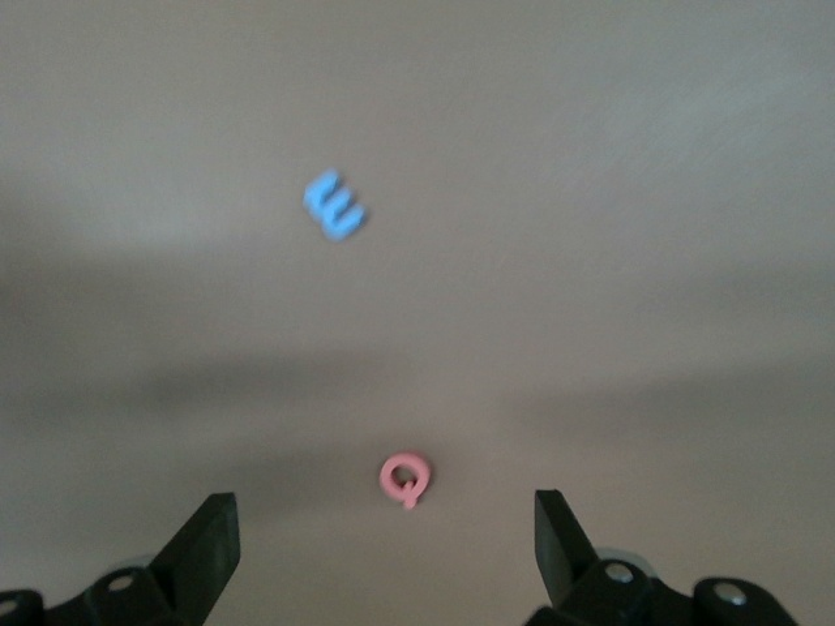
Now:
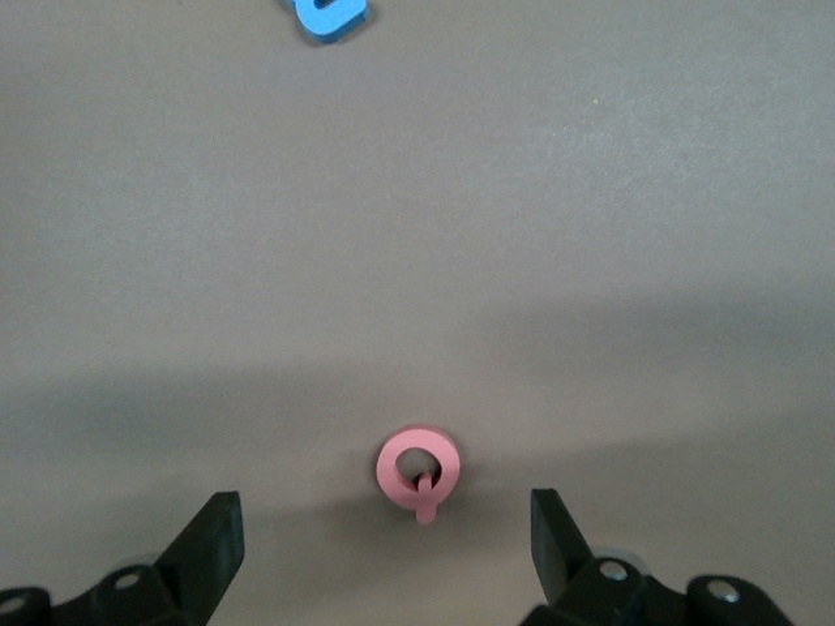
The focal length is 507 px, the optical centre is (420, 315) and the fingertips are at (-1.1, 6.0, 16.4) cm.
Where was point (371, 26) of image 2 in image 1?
[362, 231]
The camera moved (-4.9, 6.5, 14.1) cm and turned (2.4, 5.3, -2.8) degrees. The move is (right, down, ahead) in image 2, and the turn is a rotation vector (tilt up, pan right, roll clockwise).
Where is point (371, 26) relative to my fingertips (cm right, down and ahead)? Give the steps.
In image 1: (362, 231)
Lens distortion: small
Corrected for the turn = (362, 231) rotated by (-2.4, -5.3, 2.8) degrees = (318, 248)
Shift in y = 248 − 26 = 222 px
Pixels from centre = 248 − 315 = -67 px
Depth = (focal length × move down − pixels from centre × move ahead) / shift = (507 × 6.5 − (-67) × 14.1) / 222 = (3295.5 − (-944.7)) / 222 = 4240.2 / 222 = 19.1 cm
Right of the camera = (x − centre x) × depth / focal length = (371 − 420) × 19.1 / 507 = -1.8 cm
Down from the camera = (y − centre y) × depth / focal length = (26 − 315) × 19.1 / 507 = -10.9 cm
Offset = (right, down, depth) − fingertips = (-1.8, -10.9, 19.1) − (-1.1, 6.0, 16.4) = (-0.7, -16.9, 2.7) cm
Between the fingers? no
